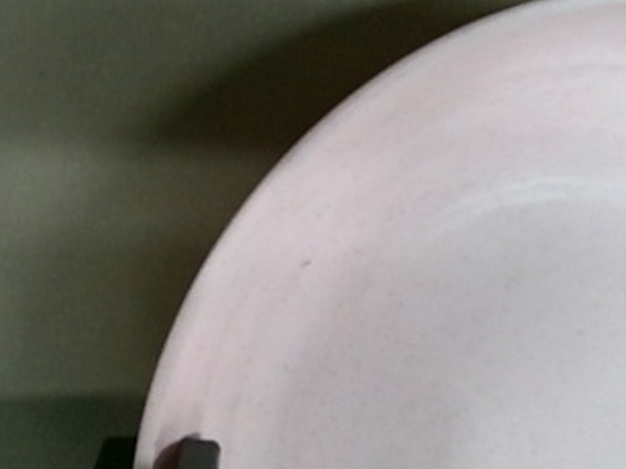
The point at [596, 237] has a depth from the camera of 0.172 m.
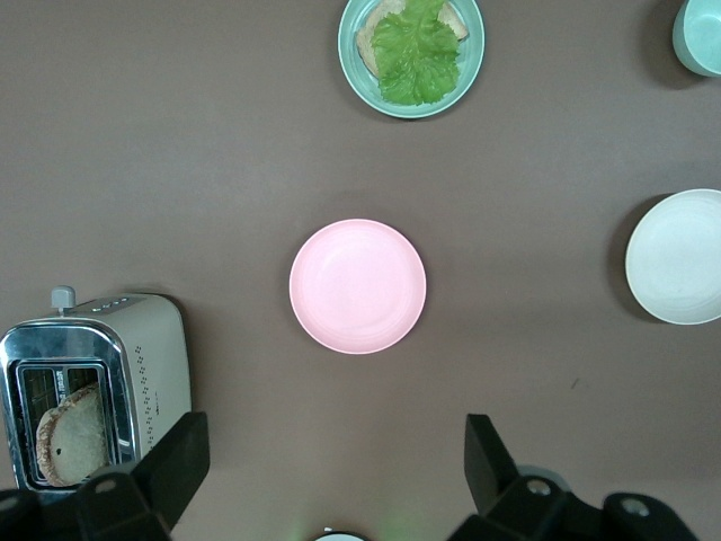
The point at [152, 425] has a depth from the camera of 0.556 m.
